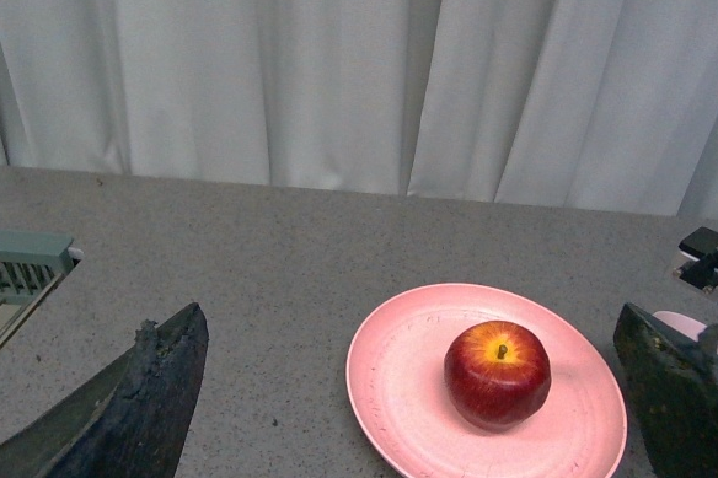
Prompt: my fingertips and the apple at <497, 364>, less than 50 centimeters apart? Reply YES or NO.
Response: YES

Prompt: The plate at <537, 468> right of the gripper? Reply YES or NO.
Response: YES

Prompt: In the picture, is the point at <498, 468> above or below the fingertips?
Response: below

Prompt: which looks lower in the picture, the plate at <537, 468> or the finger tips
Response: the plate at <537, 468>

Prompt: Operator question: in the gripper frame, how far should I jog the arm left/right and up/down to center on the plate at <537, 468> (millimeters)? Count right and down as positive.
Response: (122, 270)

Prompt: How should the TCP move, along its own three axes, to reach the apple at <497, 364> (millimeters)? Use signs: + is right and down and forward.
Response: (91, 200, 184)

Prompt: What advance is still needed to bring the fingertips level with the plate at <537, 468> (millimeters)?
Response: 147

